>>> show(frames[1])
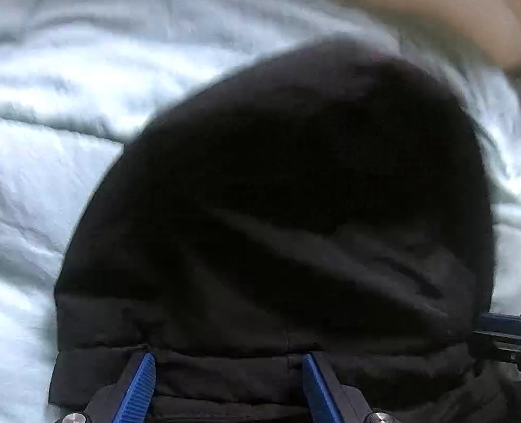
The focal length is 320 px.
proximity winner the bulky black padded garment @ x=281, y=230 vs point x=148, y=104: the bulky black padded garment @ x=281, y=230
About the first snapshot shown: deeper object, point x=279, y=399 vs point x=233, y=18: point x=233, y=18
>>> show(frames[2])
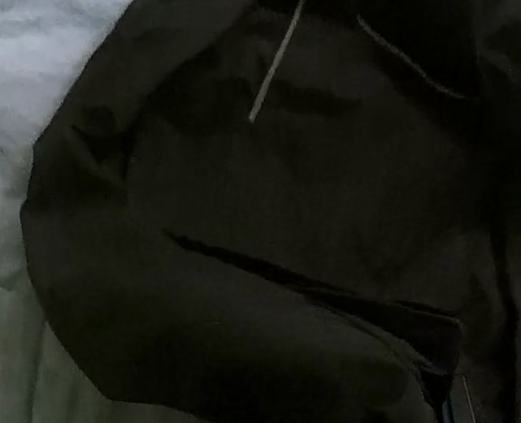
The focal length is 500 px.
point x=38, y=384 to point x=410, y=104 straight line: 212 millimeters
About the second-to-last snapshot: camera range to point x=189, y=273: 116 millimeters
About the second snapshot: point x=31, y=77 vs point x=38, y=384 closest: point x=38, y=384
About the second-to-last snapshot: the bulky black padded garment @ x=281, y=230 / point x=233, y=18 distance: 218 millimeters
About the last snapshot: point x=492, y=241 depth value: 254 millimeters
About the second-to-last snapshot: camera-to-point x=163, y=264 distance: 113 millimeters
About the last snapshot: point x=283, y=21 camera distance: 223 millimeters
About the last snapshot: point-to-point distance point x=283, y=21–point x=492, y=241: 162 millimeters
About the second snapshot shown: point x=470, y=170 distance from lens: 255 millimeters
